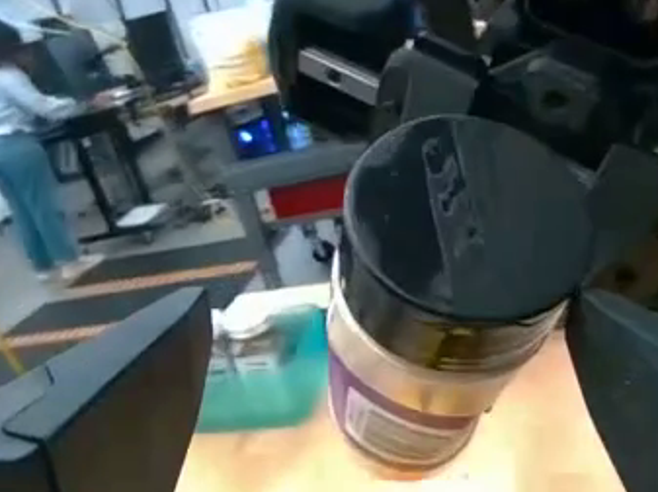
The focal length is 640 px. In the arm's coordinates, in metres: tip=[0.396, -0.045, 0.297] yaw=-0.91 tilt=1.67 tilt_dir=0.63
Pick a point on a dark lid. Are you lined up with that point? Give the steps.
Dark lid: at (469, 229)
Where the gripper would land if lowered vertically: (391, 323)
Error right in the image ≈ 0.016 m
Error up in the image ≈ -0.002 m
Image right, in the arm's axes = (cos(yaw), sin(yaw)) = (cos(-0.91), sin(-0.91)) = (0.614, -0.790)
Image up, in the arm's axes = (-sin(yaw), cos(yaw)) = (0.790, 0.614)
Move = error right * image right + error up * image up = 0.016 * (0.614, -0.790) + (-0.002) * (0.790, 0.614) = (0.008, -0.014) m
New position = tip + move = (0.396, -0.045) + (0.008, -0.014) = (0.404, -0.059) m
Length of the move = sqrt(0.008^2 + (-0.014)^2) = 0.016 m
Lined up (within 0.02 m)? 0.016 < 0.02, so yes
